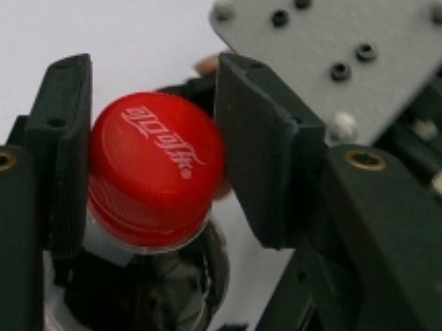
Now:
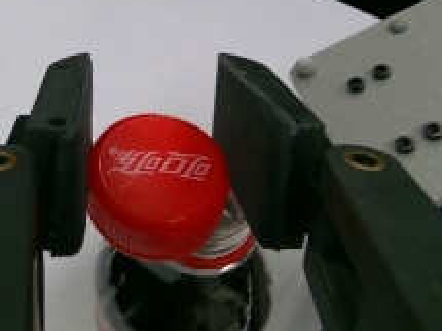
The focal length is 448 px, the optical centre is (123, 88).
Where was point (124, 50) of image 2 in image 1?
[32, 30]
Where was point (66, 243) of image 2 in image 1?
on the gripper
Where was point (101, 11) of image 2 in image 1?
out of view
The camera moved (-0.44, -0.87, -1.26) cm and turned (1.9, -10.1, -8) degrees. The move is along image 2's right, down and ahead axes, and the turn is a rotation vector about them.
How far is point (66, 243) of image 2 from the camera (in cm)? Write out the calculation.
In image 1: it moves with the camera, so can't triangulate
Estimated depth ≈ 8.5 cm
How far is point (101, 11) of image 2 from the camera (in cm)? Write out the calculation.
In image 1: out of view, so can't triangulate
Estimated depth ≈ 46.1 cm
